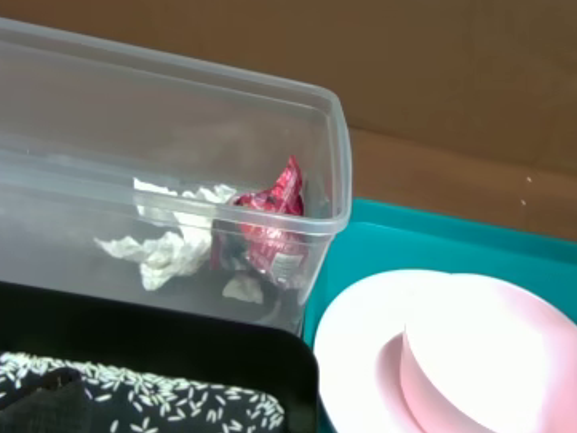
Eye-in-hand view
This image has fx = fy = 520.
(1) How far back from the lens is pixel (502, 299)?
Solution: 31.0 cm, roughly.
(2) how much further is pixel (521, 213) than pixel (235, 309) from the cam
Solution: Estimated 22.0 cm.
(3) Is it the case that pixel (282, 45) lies farther from the camera than pixel (269, 432)?
Solution: Yes.
